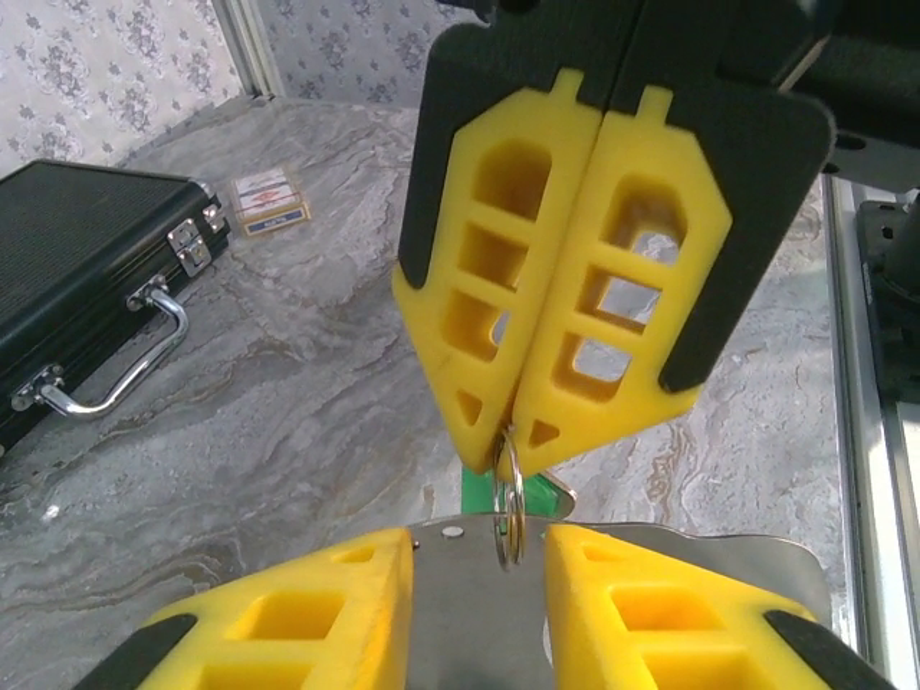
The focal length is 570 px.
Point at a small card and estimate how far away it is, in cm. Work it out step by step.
Position in the image: (269, 201)
Edge pixels: (237, 209), (298, 192)
Size in the image = √((298 − 237)² + (209 − 192)²) = 63 px
Actual size ≈ 5.5 cm
Distance from the camera = focal length × actual size ÷ size in the image = 570 × 5.5 ÷ 63 = 49.8 cm
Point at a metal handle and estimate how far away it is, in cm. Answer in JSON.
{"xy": [43, 391], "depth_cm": 34.4}
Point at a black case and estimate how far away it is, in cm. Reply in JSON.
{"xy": [88, 233], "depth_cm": 40.3}
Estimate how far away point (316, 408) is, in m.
0.351
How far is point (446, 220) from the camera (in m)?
0.087
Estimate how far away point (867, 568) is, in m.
0.252
